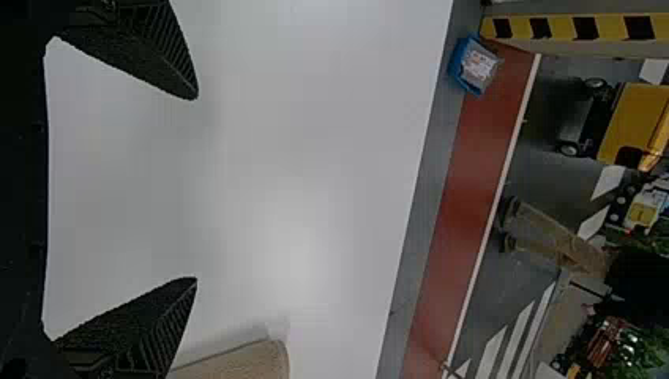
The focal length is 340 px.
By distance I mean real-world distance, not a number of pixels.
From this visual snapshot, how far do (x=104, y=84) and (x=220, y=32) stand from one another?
0.270 feet

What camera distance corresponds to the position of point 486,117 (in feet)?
7.365

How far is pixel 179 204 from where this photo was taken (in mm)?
261

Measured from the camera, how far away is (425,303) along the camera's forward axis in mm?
2535

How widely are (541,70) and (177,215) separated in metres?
3.018

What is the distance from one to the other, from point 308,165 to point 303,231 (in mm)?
72

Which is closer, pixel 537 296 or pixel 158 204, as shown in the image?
pixel 158 204

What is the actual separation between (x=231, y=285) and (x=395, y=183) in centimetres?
22.9

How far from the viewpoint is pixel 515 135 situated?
2.620m

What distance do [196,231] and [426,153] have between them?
1.776m

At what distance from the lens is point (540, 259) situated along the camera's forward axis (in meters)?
4.294

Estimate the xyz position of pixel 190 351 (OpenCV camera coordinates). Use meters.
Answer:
(-0.133, 0.150, 0.311)

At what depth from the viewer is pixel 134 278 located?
0.256 meters

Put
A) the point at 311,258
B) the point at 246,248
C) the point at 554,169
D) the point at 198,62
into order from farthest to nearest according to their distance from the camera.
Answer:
the point at 554,169 > the point at 311,258 > the point at 246,248 > the point at 198,62

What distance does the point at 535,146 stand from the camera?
9.837 feet

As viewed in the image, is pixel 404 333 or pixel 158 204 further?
pixel 404 333

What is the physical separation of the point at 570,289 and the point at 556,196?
3.080 metres

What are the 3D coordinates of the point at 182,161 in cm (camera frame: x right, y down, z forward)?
(-11.2, -1.9, 25.2)

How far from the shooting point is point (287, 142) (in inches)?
12.10

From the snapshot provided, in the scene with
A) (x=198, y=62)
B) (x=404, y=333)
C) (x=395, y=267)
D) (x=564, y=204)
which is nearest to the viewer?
(x=198, y=62)

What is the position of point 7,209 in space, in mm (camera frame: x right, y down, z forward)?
(-83, 5, 86)

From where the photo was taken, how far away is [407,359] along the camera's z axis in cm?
265.8

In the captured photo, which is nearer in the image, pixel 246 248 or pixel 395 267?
pixel 246 248
